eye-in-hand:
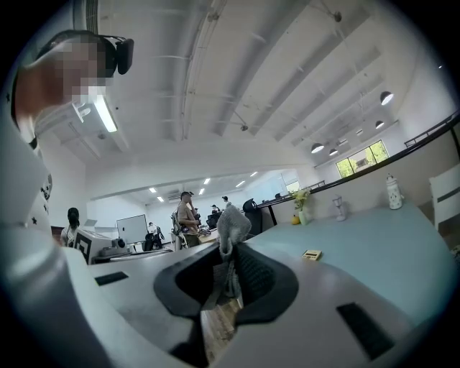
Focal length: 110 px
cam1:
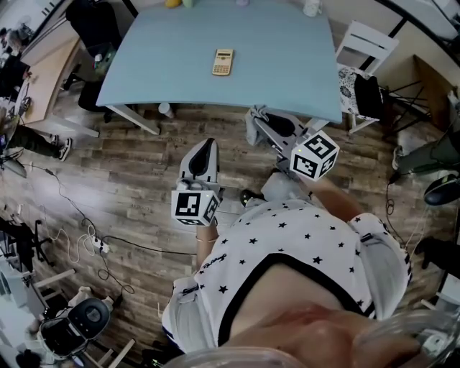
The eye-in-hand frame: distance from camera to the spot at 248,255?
~8cm
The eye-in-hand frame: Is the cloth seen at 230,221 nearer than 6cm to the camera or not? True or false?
false
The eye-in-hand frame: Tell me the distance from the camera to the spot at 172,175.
~252cm
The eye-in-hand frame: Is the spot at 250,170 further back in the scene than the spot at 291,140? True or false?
false
